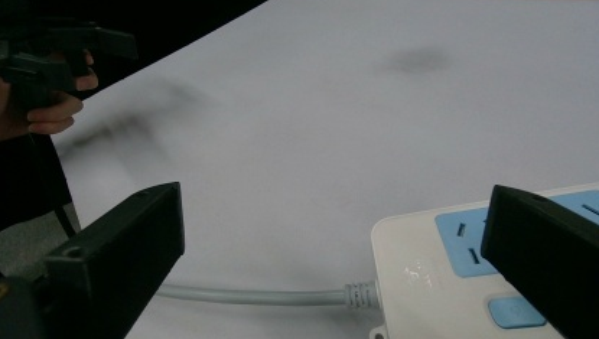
range to point (543, 131):
213 millimetres
point (488, 137) camera distance:
223 millimetres
point (287, 276) depth estimate:
192 millimetres
point-to-point distance point (326, 103)–point (337, 123):
36 millimetres
line length point (488, 137) to point (225, 202):
203 millimetres
direct distance point (543, 131)–point (287, 276):
198 millimetres
point (326, 103) vs point (225, 202) farther:
Point (326, 103)
